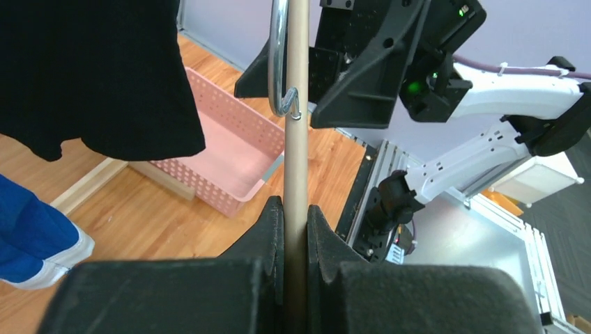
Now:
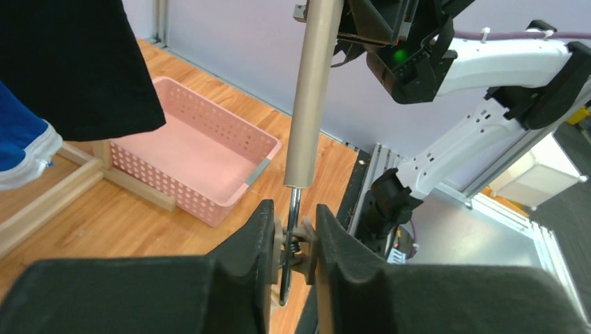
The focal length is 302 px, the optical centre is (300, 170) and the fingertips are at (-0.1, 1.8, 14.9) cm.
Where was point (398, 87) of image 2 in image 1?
[415, 113]
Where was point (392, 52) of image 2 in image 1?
[406, 85]
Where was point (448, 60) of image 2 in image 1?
[463, 90]
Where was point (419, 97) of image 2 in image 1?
[432, 117]
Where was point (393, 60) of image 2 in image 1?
[407, 92]
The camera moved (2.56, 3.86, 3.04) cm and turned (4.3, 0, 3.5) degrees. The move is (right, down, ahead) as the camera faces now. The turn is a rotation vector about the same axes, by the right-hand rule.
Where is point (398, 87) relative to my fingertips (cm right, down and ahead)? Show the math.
Same point in image 1: (415, 113)
Lens distortion: small
With the camera's turn undone = (415, 113) rotated by (-4.3, 0, -3.5) degrees = (411, 129)
Shift in y = 129 - 87 = 42 px
Pixels from centre = 129 - 170 = -41 px
Depth = (focal length * move down - pixels from centre * move ahead) / shift = (302 * 3.86 - (-41) * 3.04) / 42 = (1165.72 - (-124.64)) / 42 = 1290.36 / 42 = 30.7 cm
Right of the camera = (x - centre x) * depth / focal length = (398 - 300) * 30.7 / 302 = 10.0 cm
Down from the camera = (y - centre y) * depth / focal length = (87 - 170) * 30.7 / 302 = -8.4 cm
Offset = (right, down, depth) - fingertips = (10.0, -8.4, 30.7) - (-0.1, 1.8, 14.9) = (10.1, -10.2, 15.8) cm
Between the fingers? no
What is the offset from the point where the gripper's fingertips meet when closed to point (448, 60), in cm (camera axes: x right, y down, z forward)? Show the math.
Same point in image 1: (463, 90)
Lens distortion: small
With the camera's turn undone = (463, 90) rotated by (-4.3, 0, -3.5) degrees = (456, 104)
Shift in y = 104 - 60 = 44 px
Pixels from centre = 104 - 170 = -66 px
Depth = (focal length * move down - pixels from centre * move ahead) / shift = (302 * 3.86 - (-66) * 3.04) / 44 = (1165.72 - (-200.64)) / 44 = 1366.36 / 44 = 31.1 cm
Right of the camera ≈ 15.4 cm
Down from the camera ≈ -11.4 cm
Offset = (right, down, depth) - fingertips = (15.4, -11.4, 31.1) - (-0.1, 1.8, 14.9) = (15.5, -13.2, 16.2) cm
Between the fingers? no
